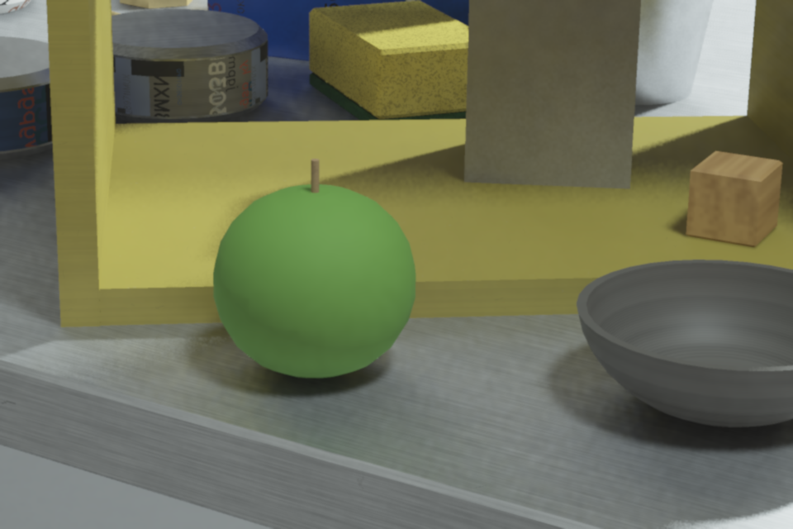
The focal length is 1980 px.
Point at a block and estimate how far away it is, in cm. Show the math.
Position in the image: (733, 198)
Edges: (727, 242), (740, 155)
Span in the image = sqrt((740 - 727)^2 + (242 - 155)^2) = 88 px
True span: about 3.3 cm
Distance = focal length * true span / span in the image = 1980 * 3.3 / 88 = 74.2 cm
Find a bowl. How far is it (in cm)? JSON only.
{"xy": [697, 330], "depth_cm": 62.9}
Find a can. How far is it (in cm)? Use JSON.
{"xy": [187, 66], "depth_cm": 86.4}
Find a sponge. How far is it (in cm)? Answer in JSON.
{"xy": [390, 60], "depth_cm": 85.8}
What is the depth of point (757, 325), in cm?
62.7
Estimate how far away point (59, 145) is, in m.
0.628
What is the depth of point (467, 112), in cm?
75.2
